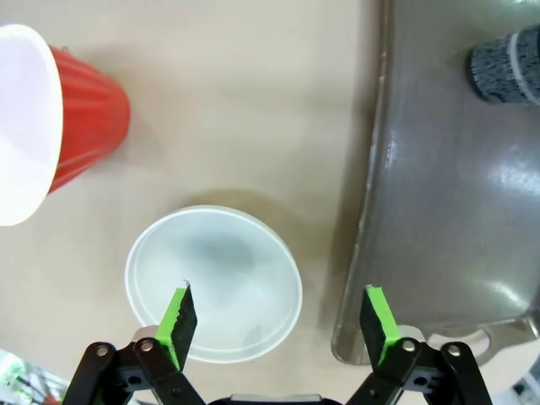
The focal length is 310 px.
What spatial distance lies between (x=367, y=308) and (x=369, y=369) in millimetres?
196

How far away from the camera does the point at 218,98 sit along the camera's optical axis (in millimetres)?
198

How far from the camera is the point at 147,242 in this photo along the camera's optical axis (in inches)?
7.38

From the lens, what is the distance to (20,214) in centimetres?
10.7

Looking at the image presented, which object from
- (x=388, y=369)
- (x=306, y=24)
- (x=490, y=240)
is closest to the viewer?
(x=388, y=369)

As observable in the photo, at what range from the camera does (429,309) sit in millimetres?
243

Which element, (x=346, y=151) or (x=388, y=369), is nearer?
(x=388, y=369)

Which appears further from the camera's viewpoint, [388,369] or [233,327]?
[233,327]

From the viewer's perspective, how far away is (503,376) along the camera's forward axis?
28.9cm

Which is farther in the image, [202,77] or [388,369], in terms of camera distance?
[202,77]

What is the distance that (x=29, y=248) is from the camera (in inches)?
9.02

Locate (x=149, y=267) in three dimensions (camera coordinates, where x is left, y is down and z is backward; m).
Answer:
(0.090, 0.042, -0.207)

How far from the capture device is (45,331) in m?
0.258

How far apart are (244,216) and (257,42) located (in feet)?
0.388

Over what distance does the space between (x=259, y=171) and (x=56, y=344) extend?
30.5cm

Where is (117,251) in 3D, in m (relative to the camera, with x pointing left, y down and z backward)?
(0.129, 0.035, -0.229)

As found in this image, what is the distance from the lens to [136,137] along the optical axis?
0.204 meters

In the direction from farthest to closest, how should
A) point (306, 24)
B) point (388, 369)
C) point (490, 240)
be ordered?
point (490, 240) > point (306, 24) > point (388, 369)

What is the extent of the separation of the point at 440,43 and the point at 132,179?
9.93 inches

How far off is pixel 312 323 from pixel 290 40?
222mm

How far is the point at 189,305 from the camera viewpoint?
0.129 meters

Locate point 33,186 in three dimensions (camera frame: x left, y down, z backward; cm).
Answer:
(10.5, -1.0, -10.4)

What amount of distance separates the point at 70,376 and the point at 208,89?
36.7 cm
